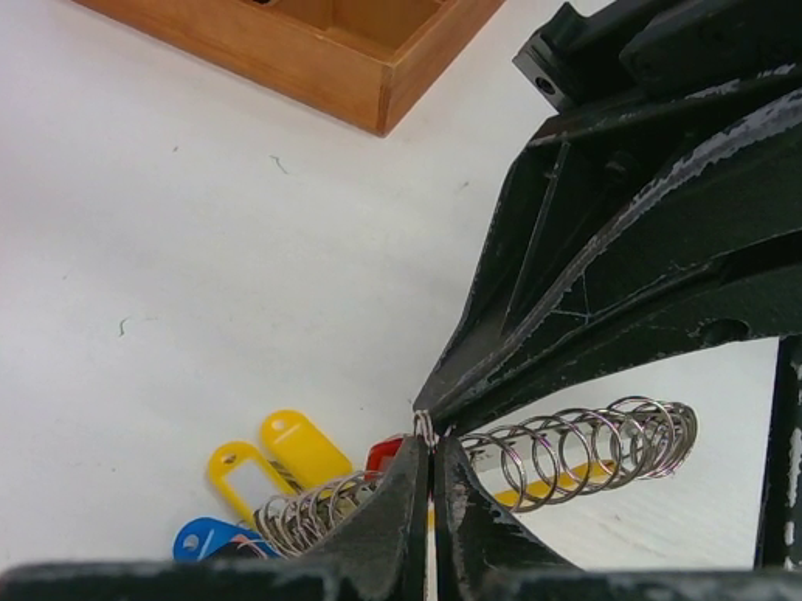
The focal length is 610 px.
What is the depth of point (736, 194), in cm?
9.4
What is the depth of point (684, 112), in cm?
10.6
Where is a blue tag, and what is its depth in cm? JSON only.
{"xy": [203, 536], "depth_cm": 22.6}
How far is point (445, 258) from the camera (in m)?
0.34
